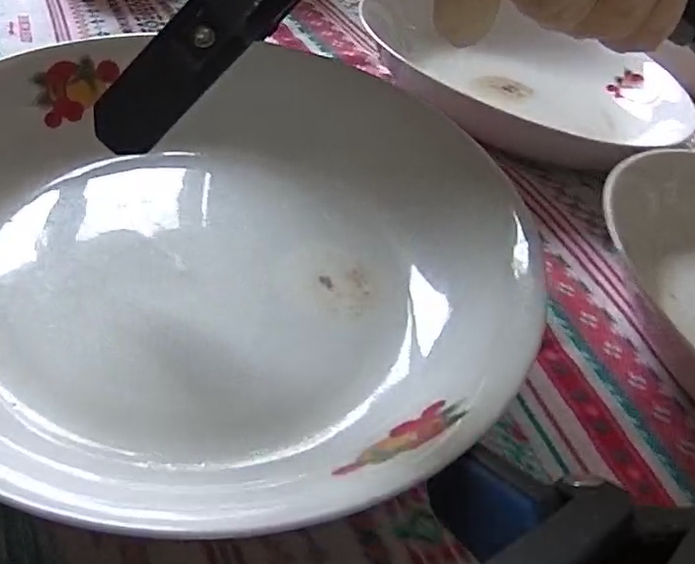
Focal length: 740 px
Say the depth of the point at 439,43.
approx. 39.0 cm
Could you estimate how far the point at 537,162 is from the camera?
approx. 31.4 cm
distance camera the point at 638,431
approx. 20.9 cm
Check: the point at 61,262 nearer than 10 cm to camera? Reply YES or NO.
NO
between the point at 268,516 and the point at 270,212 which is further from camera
the point at 270,212
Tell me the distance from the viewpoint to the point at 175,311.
approx. 17.7 cm
